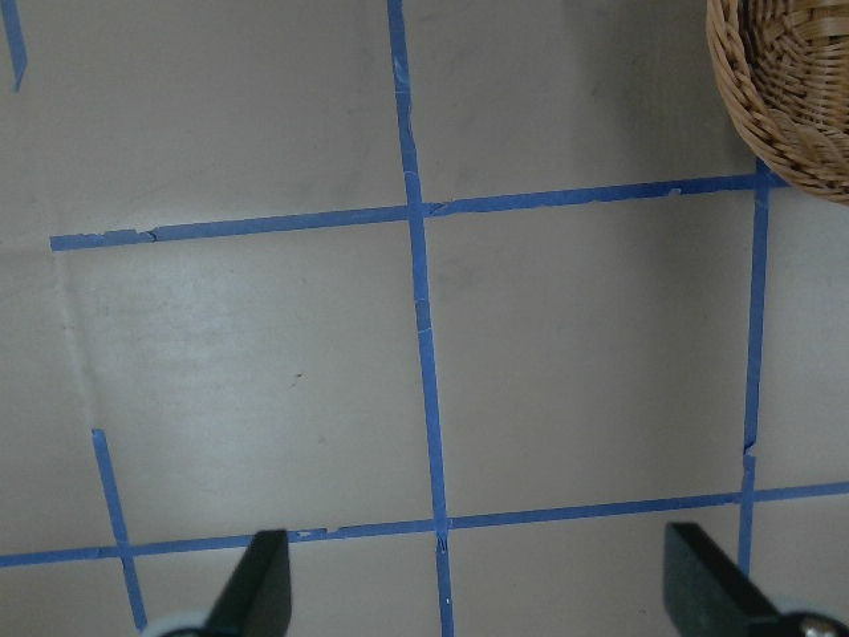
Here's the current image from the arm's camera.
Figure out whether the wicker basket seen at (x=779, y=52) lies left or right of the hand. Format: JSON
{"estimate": "right"}
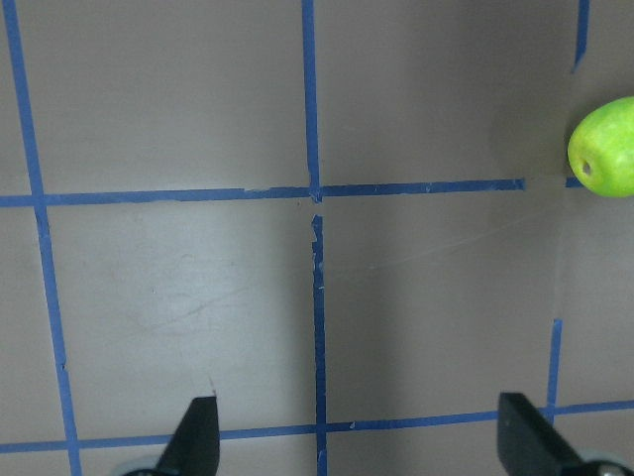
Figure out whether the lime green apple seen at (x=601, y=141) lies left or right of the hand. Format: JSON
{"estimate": "right"}
